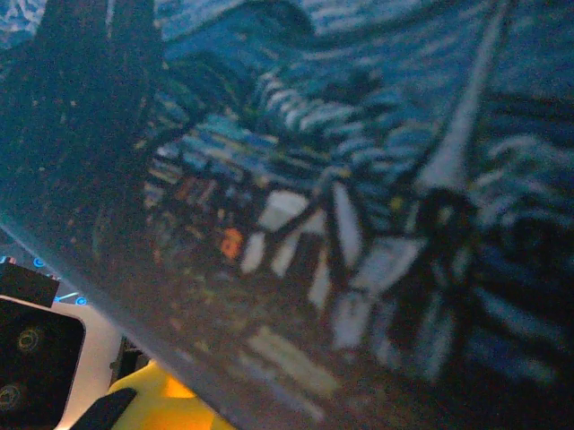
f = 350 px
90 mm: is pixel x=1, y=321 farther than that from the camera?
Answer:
Yes
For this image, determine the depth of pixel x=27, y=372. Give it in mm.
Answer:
The depth is 119 mm.
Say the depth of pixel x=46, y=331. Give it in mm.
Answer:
Approximately 122 mm.
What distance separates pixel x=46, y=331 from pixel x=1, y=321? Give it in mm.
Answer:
My estimate is 15 mm.
